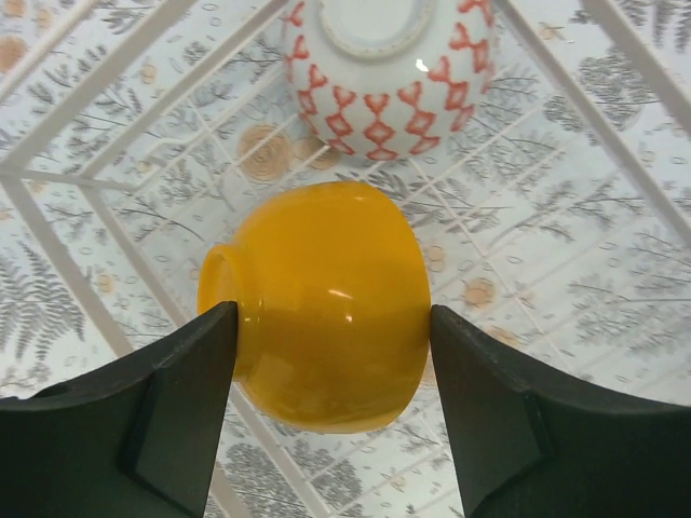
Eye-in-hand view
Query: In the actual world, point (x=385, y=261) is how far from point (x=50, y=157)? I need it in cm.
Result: Point (x=385, y=261) and point (x=50, y=157) are 31.4 cm apart.
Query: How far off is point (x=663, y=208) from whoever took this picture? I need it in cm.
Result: The distance from the camera to point (x=663, y=208) comes out to 25.4 cm.
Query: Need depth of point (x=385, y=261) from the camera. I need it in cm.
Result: The distance from the camera to point (x=385, y=261) is 14.5 cm.
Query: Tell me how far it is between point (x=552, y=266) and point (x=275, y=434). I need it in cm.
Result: distance from point (x=552, y=266) to point (x=275, y=434) is roughly 22.7 cm
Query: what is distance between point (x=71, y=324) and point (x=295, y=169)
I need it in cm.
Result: Point (x=295, y=169) lies at a distance from point (x=71, y=324) of about 22.2 cm.
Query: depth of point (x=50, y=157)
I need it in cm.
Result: In this image, the depth of point (x=50, y=157) is roughly 32.8 cm.
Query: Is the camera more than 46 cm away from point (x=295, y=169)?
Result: No
